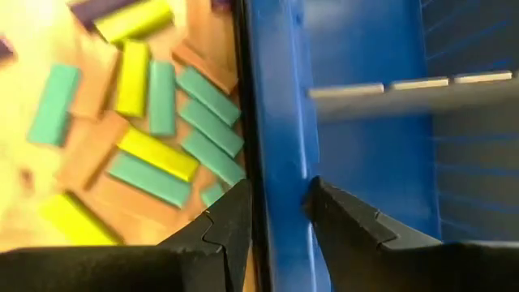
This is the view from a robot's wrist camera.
Would choosing the tan wooden block seen at [224, 79] be an error if the request was for whichever of the tan wooden block seen at [224, 79] and the teal block seen at [49, 126] is further right in the image?
no
If the arm carries something sideways from the tan wooden block seen at [224, 79] to the teal block seen at [49, 126], which direction does it move across the picture, right or left?
left
